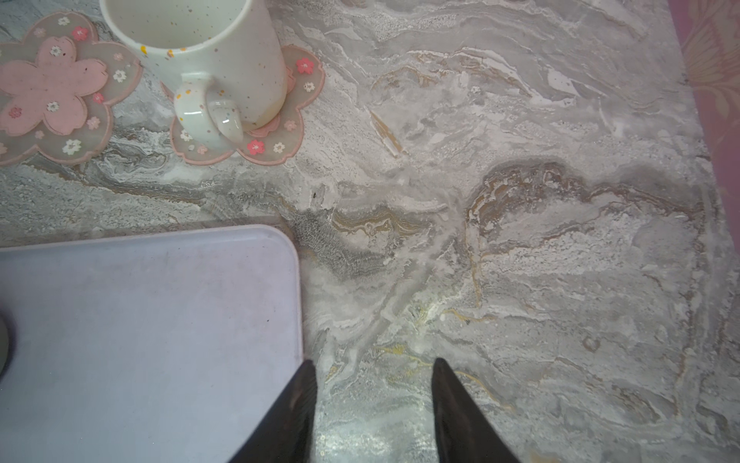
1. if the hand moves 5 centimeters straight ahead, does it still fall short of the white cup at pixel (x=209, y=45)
Yes
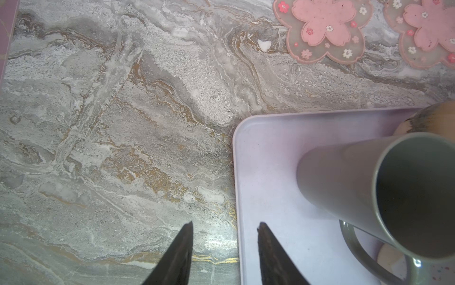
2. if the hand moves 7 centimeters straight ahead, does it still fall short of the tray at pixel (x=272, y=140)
Yes
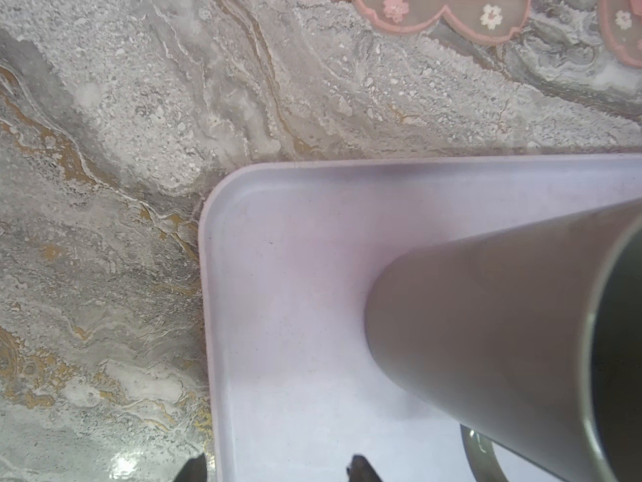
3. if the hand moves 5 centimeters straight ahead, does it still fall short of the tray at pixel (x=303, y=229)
Yes
